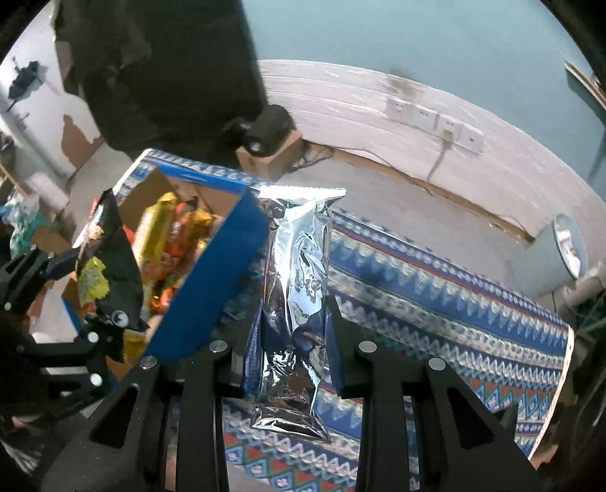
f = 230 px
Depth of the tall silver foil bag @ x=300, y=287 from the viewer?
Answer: Around 0.104 m.
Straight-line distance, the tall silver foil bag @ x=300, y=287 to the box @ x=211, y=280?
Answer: 0.193 m
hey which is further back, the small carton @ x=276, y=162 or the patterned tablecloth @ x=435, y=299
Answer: Probably the small carton.
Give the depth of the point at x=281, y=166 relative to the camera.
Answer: Its depth is about 0.889 m.
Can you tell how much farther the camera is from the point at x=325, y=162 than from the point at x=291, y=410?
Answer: Around 0.837 m deeper.
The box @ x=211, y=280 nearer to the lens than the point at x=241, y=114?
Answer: Yes
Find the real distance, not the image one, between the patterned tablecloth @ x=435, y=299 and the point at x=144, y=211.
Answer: Straight line: 0.501 m.
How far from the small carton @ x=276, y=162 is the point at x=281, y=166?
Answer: roughly 0.039 m
